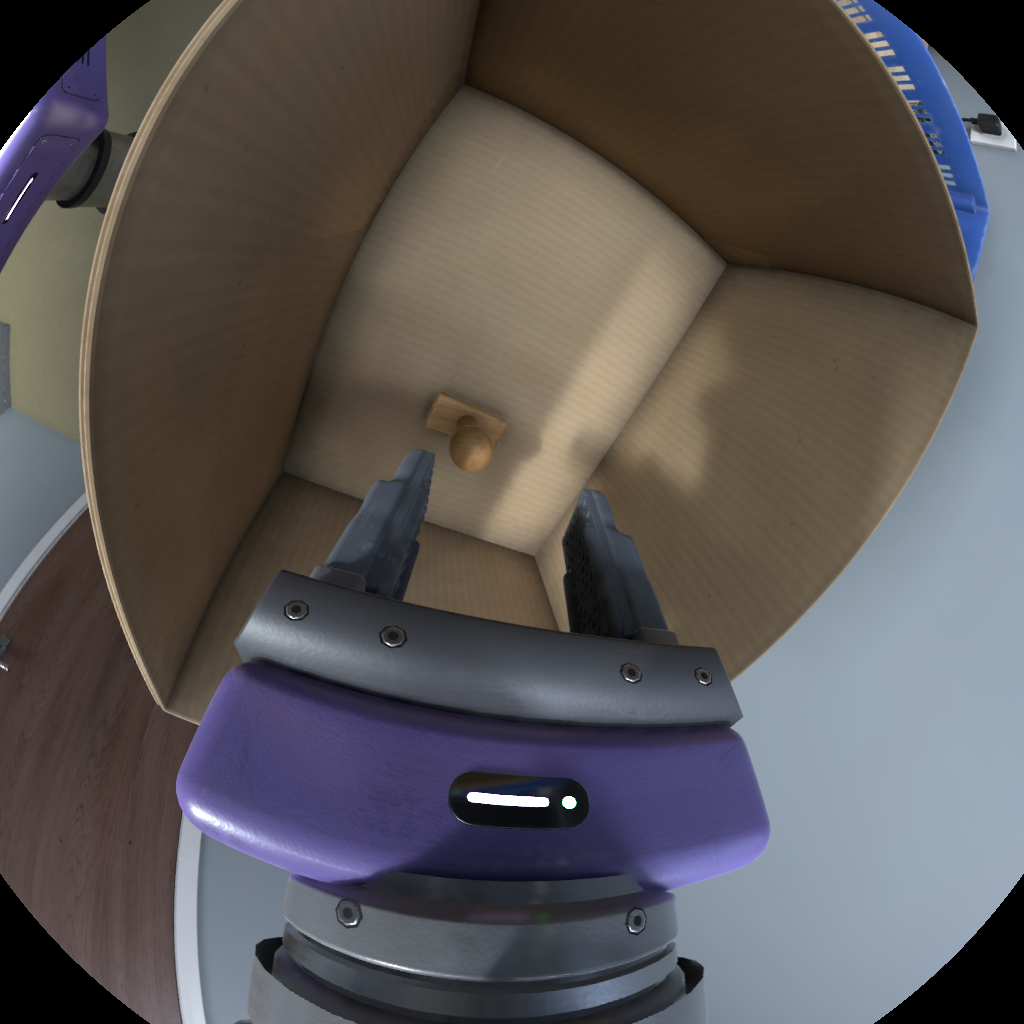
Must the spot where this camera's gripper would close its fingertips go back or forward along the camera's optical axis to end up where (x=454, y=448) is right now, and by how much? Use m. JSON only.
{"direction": "forward", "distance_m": 0.092}

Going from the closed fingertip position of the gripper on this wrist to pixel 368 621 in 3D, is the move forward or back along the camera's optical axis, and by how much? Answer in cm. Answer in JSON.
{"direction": "back", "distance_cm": 9.4}

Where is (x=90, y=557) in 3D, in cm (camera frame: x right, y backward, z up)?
(-137.7, -66.8, -14.9)

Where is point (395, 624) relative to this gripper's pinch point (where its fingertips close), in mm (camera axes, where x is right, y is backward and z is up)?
(-16, 93, -24)

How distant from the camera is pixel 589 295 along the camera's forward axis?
0.265 meters

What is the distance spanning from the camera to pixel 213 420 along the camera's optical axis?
0.118 meters

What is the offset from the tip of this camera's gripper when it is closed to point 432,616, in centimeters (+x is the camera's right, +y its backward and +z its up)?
(-1.0, 8.9, -2.4)

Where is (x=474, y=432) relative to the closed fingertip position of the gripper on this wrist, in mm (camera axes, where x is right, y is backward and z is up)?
(-21, -91, 47)

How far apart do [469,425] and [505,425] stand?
0.053m

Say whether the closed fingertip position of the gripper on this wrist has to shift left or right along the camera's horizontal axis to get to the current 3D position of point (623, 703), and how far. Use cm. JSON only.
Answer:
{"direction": "right", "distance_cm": 2.3}

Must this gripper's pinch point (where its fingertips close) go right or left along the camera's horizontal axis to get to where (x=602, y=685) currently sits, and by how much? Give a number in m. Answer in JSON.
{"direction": "right", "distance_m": 0.020}

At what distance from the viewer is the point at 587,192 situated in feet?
0.701

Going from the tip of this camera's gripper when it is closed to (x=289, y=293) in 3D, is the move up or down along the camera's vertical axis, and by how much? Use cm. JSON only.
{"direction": "up", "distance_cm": 10.2}

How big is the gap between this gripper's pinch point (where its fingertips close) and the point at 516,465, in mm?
194

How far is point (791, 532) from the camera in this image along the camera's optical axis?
0.549ft

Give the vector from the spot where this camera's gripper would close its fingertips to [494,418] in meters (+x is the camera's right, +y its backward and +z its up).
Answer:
(-0.010, -0.142, 0.070)

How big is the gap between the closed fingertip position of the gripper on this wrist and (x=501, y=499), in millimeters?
208

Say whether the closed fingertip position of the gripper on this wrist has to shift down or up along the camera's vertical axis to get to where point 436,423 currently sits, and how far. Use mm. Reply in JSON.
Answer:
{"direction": "up", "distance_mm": 64}

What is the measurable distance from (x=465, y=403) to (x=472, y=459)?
67mm
